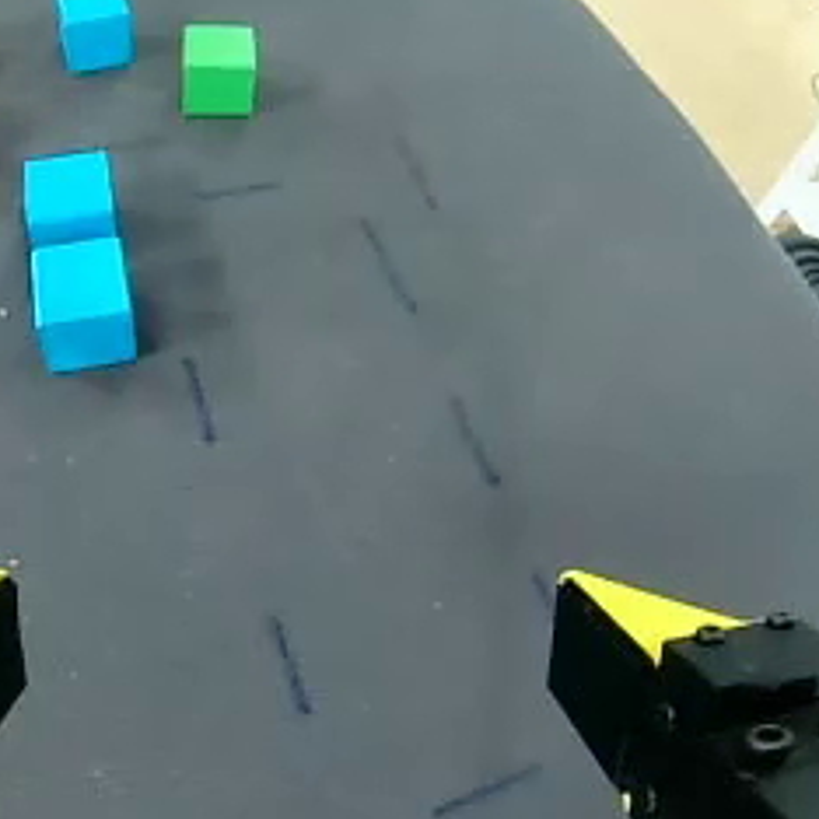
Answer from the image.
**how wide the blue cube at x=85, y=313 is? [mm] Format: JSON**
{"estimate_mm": 29}

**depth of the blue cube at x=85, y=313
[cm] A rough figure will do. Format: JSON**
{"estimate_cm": 22}

